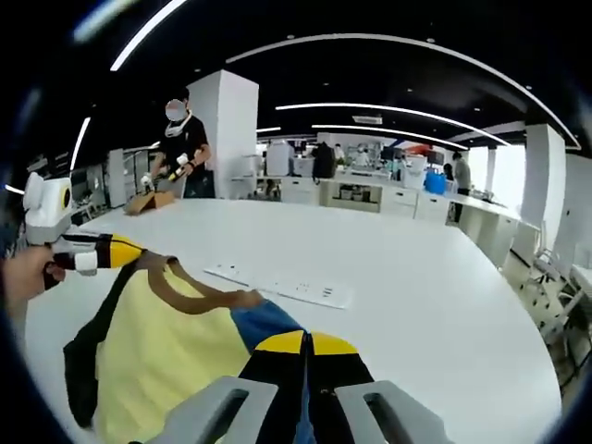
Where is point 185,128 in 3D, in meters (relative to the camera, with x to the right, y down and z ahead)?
(-0.925, -0.872, 1.137)

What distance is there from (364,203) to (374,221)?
3900 millimetres

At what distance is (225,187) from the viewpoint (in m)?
2.665

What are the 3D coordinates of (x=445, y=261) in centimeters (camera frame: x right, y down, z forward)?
(37.4, 5.7, 41.8)

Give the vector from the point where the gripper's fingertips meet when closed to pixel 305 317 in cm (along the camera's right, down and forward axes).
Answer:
(-0.9, 5.9, 14.4)

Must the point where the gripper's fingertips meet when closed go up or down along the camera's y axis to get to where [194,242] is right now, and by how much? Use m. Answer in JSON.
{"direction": "up", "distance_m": 0.046}

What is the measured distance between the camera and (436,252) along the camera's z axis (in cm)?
47.0

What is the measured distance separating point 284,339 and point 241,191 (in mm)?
3001

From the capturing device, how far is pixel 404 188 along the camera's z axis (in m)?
1.879

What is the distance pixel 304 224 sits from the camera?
0.650 metres

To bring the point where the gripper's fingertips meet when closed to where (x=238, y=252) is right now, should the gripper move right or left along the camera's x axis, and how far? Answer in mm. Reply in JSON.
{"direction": "left", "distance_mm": 170}

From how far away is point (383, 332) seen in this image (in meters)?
0.239

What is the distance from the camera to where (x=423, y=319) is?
9.88 inches

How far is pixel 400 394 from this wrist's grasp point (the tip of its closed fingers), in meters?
0.085

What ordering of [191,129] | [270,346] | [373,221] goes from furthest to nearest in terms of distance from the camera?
[191,129] > [373,221] > [270,346]

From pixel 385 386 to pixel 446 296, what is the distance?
350mm

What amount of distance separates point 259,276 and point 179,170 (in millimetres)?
1307

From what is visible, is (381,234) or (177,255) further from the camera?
(381,234)

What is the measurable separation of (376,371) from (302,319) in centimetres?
13.0

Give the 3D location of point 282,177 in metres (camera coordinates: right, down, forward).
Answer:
(-0.256, -0.751, 2.258)

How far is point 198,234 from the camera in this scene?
55.4 cm

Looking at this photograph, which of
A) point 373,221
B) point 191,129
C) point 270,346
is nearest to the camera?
point 270,346

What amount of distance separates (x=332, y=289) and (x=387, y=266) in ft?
0.503

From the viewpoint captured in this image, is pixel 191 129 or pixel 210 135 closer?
pixel 191 129

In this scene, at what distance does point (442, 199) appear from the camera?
1.707 m

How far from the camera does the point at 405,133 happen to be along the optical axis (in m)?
4.827

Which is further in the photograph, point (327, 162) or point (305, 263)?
point (327, 162)
